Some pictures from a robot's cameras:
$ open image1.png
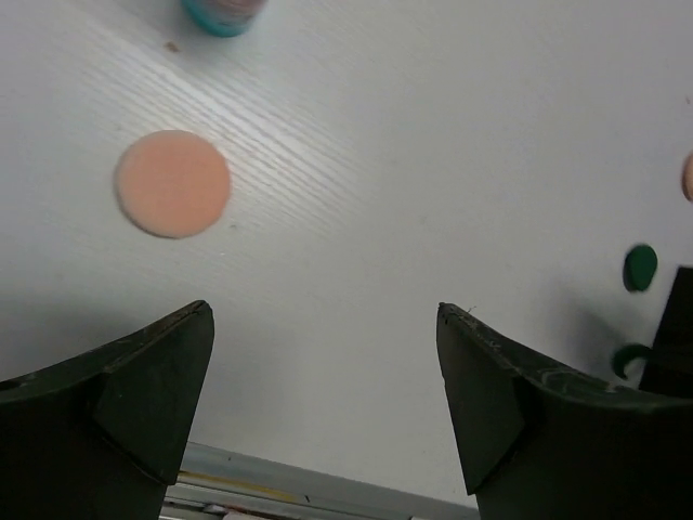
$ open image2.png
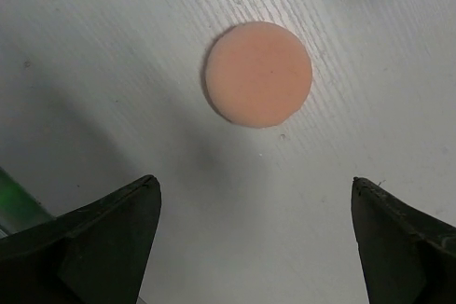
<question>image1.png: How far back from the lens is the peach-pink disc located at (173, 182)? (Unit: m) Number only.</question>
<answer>0.234</answer>
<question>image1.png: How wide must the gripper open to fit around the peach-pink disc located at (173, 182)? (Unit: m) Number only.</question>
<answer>0.062</answer>
